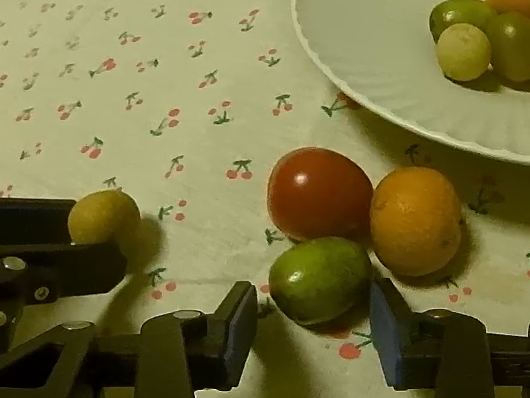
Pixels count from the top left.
If I exchange the positions of the green fruit seen at 320,279 and the orange seen at 415,221, which way does the orange seen at 415,221 travel in this photo, left or right?
[A] left
[B] right
=> [A]
In a left-right flipped copy of this picture, which side would the orange seen at 415,221 be on relative to the red tomato seen at 320,194, left or right?
[A] left
[B] right
=> [A]
If the gripper ignored the item closer to the image's top edge, which of the red tomato seen at 320,194 or the green fruit seen at 320,279 would it pick?
[A] the green fruit
[B] the red tomato
=> [A]
If the picture loses rows of pixels from its bottom, does the green fruit seen at 320,279 outlast the red tomato seen at 320,194?
[A] yes
[B] no
=> [B]
